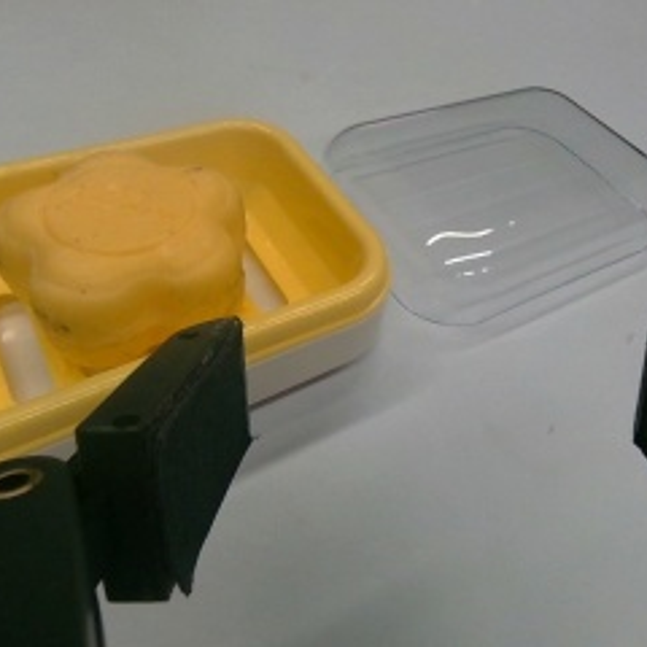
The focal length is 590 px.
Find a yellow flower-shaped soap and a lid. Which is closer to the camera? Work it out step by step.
Yellow flower-shaped soap: pixel (117, 241), depth ≈ 14.1 cm
Lid: pixel (513, 198), depth ≈ 25.4 cm
Compare the depths: 14.1 < 25.4
Closer to the camera: yellow flower-shaped soap
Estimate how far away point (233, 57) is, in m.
0.30
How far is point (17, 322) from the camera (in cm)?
17.1
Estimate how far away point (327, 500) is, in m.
0.16
